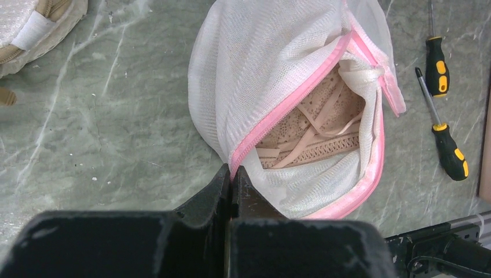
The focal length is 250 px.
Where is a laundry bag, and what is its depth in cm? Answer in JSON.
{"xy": [292, 75], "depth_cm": 12.5}
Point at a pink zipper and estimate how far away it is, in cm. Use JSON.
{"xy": [292, 101], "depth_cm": 12.2}
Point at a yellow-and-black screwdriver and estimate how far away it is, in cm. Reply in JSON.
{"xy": [452, 160], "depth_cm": 38.3}
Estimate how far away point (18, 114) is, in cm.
17.9
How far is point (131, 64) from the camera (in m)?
0.206
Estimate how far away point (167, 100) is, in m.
0.220
